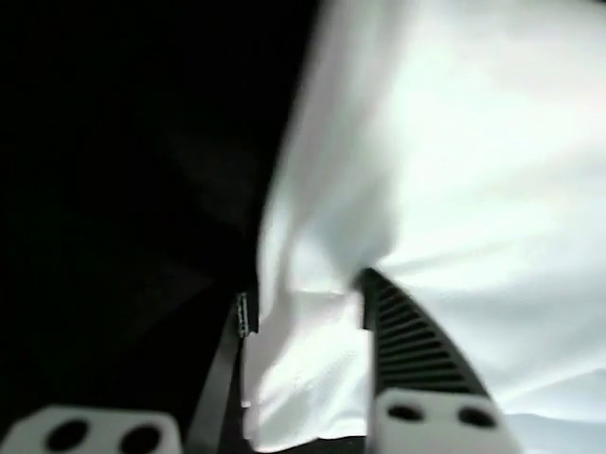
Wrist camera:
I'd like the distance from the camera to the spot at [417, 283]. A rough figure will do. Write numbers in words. Thirteen centimetres.
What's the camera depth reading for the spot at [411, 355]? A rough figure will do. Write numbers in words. Nine centimetres.
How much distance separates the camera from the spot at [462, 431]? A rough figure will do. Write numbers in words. Seven centimetres.
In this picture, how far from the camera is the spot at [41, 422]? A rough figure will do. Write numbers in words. Seven centimetres.
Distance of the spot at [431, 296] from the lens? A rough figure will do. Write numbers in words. Thirteen centimetres.
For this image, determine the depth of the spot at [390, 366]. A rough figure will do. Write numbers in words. Nine centimetres.
